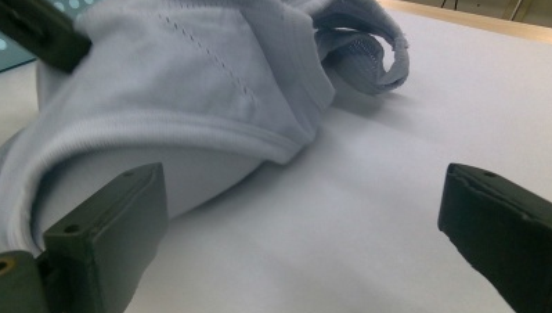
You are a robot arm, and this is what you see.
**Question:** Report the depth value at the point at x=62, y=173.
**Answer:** 11.5 centimeters

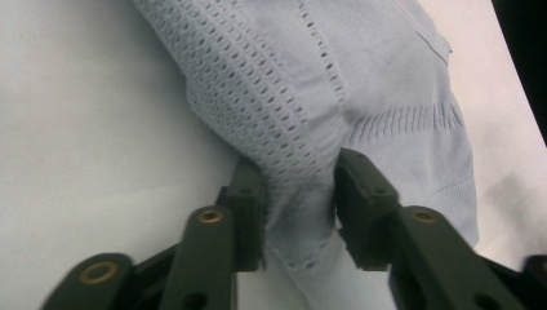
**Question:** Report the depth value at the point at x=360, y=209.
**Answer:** 7.7 centimeters

